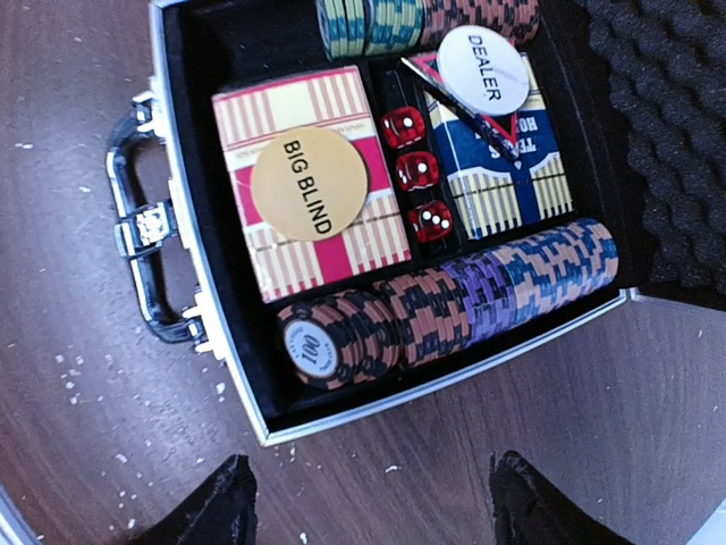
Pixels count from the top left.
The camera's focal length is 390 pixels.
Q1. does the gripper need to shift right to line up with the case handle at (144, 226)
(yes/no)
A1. no

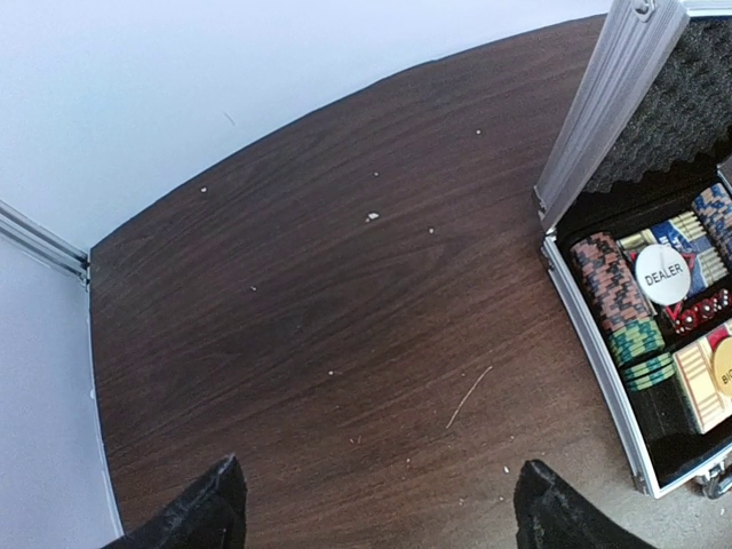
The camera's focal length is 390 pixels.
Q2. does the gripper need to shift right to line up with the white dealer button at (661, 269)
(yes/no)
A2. yes

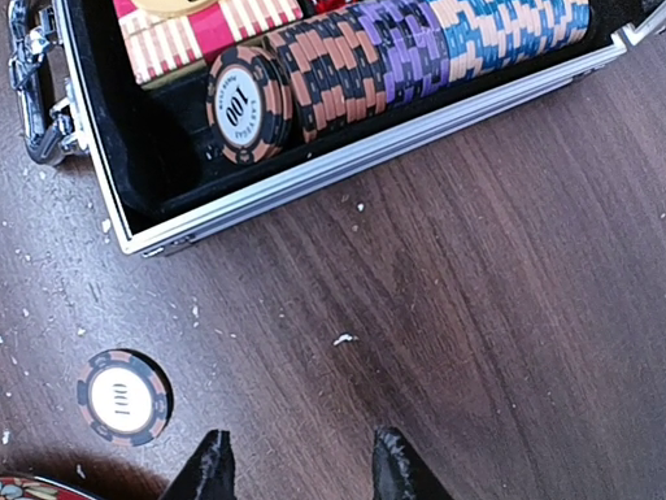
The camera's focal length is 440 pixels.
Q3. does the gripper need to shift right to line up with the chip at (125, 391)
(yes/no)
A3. no

